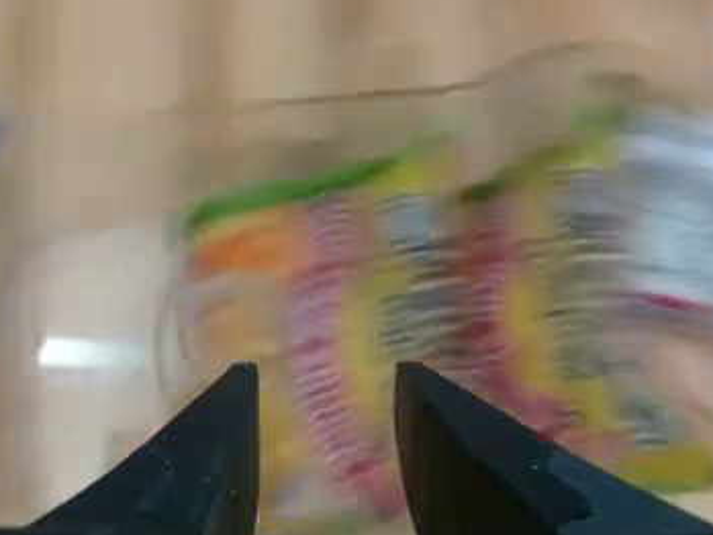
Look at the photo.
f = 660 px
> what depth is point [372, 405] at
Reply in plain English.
The camera sees point [372, 405] at a depth of 22.9 cm.
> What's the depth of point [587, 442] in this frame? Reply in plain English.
Along the camera's viewing axis, point [587, 442] is 22.5 cm out.
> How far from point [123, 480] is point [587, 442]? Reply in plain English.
The distance from point [587, 442] to point [123, 480] is 19.2 cm.
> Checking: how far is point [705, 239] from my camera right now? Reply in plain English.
Point [705, 239] sits 29.8 cm from the camera.
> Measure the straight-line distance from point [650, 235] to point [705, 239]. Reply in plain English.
Going straight from point [650, 235] to point [705, 239] covers 2.1 cm.
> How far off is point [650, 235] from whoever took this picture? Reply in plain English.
Measured from the camera, point [650, 235] is 30.1 cm away.
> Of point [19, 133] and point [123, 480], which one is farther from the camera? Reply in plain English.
For point [123, 480] versus point [19, 133], the deeper object is point [19, 133].
